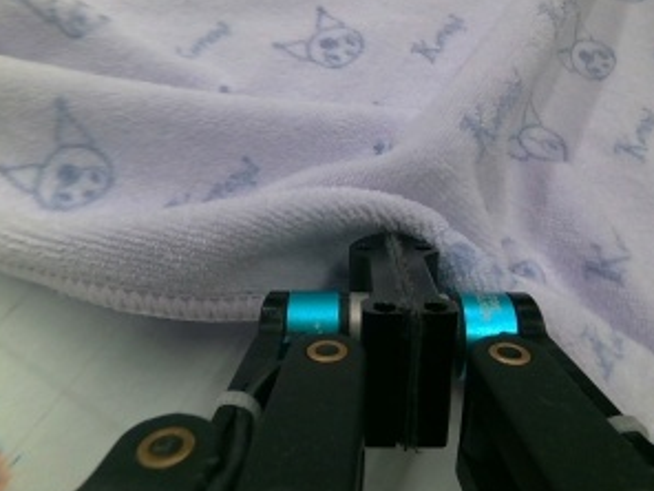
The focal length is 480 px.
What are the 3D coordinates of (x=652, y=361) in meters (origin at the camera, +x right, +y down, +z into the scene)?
(0.077, 0.027, 0.110)

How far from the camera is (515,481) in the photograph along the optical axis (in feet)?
0.189

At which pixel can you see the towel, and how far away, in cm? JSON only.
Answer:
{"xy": [317, 120], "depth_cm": 12.5}

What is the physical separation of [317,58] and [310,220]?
0.086 m

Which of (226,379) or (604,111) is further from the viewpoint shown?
(604,111)

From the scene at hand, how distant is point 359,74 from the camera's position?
15.6cm

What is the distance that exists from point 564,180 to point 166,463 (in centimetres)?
12.7

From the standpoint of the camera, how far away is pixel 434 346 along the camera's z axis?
77mm

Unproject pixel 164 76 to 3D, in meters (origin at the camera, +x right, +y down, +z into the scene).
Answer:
(-0.048, -0.050, 0.142)

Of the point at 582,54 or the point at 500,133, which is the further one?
the point at 582,54

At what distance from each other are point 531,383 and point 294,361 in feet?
0.109

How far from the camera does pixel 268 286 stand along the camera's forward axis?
97 mm

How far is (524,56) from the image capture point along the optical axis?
0.502 ft

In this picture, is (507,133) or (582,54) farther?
(582,54)

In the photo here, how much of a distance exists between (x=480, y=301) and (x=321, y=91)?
94mm

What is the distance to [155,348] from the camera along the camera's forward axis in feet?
0.354

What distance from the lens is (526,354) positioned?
7.1 cm

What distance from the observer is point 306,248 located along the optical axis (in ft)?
0.318
